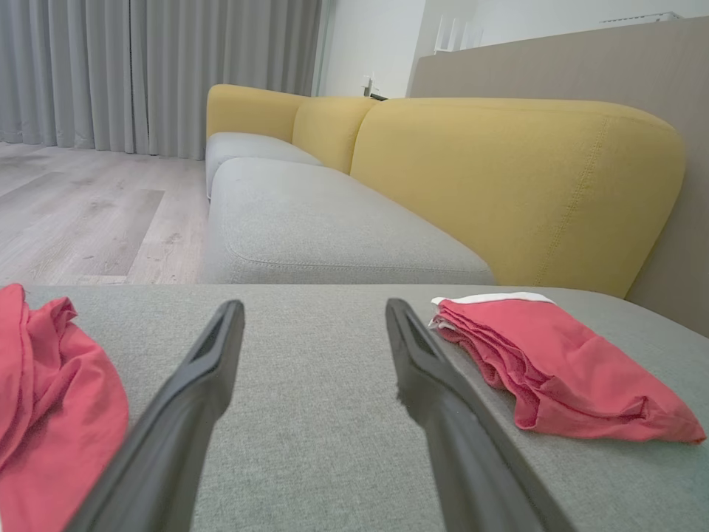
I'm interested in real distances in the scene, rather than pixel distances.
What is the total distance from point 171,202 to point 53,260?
87.8cm

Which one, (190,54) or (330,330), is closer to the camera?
(330,330)

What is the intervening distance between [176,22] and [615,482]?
3737 millimetres

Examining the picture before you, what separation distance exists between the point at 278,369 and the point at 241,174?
0.976 meters

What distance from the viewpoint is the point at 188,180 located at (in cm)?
240.9

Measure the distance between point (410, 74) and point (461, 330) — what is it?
5.887 ft

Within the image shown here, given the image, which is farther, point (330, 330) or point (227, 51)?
point (227, 51)

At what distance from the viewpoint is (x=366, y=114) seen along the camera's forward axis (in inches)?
63.42

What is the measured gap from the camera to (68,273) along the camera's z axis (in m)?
1.030

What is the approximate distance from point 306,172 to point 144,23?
267.3 cm

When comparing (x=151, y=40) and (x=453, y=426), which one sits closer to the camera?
(x=453, y=426)

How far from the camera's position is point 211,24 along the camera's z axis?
2.938 meters

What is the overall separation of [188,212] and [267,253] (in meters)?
1.392

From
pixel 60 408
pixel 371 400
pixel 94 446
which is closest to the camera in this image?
pixel 94 446

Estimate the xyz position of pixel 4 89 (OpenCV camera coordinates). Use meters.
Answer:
(-2.763, -1.414, 2.512)

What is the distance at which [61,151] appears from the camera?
258.4cm

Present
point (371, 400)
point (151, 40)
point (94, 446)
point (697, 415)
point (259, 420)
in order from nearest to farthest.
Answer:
point (94, 446), point (259, 420), point (371, 400), point (697, 415), point (151, 40)

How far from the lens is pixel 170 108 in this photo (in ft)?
9.971

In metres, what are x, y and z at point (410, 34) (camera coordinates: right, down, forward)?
(0.269, -1.130, 1.826)

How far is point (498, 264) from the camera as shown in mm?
842

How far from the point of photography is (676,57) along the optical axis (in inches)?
33.07

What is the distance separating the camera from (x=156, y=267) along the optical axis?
1171mm

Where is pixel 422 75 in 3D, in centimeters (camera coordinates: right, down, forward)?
(31.5, -88.8, 175.6)
